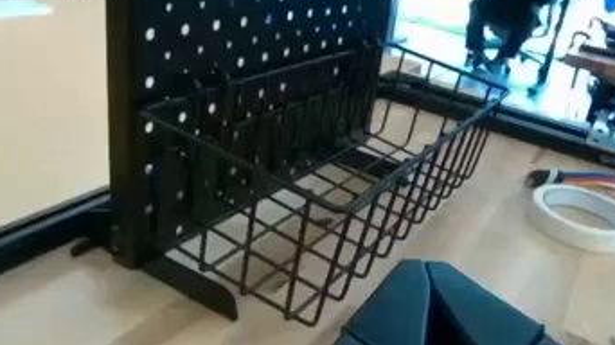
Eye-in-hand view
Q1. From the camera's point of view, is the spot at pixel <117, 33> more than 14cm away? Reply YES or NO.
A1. YES

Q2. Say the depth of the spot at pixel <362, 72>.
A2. It's about 50cm away.

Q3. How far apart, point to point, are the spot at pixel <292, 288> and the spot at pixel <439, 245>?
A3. Close to 13cm.

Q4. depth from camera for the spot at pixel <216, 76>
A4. 37cm from the camera.

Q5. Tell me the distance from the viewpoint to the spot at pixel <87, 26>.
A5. The camera is 77cm from the spot at pixel <87, 26>.

